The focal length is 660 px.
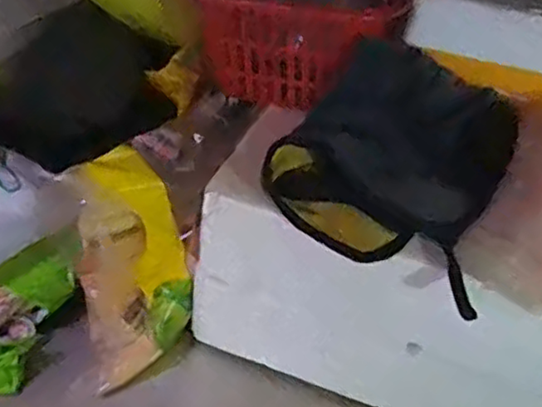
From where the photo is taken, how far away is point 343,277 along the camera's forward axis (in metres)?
0.468

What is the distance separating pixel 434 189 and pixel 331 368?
16.3 centimetres

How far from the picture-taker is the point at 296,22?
509 millimetres

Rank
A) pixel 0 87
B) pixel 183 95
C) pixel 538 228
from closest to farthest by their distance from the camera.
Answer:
pixel 538 228 < pixel 183 95 < pixel 0 87

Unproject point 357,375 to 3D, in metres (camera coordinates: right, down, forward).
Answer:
(0.067, 0.134, 0.515)

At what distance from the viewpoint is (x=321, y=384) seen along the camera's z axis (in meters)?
0.528

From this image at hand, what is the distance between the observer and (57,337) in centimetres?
54.1

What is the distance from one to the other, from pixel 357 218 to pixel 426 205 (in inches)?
2.00

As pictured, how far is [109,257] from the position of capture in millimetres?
522

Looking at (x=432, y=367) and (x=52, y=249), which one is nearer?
(x=432, y=367)

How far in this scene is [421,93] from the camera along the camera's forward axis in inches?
19.57

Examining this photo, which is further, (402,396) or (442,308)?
(402,396)

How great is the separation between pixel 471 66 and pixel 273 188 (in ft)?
0.580

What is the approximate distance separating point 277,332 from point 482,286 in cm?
17.2

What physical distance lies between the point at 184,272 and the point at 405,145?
0.197 metres

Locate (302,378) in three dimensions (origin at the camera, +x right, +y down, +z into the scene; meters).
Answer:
(0.025, 0.140, 0.534)

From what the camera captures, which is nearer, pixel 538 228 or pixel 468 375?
pixel 538 228

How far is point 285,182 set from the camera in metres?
0.464

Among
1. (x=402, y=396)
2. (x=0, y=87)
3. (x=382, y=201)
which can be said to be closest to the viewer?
(x=382, y=201)

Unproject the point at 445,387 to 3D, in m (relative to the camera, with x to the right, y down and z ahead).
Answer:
(0.128, 0.135, 0.485)

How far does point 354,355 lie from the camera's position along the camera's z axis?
0.506m

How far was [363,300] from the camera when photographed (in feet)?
1.558

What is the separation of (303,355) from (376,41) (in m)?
0.250
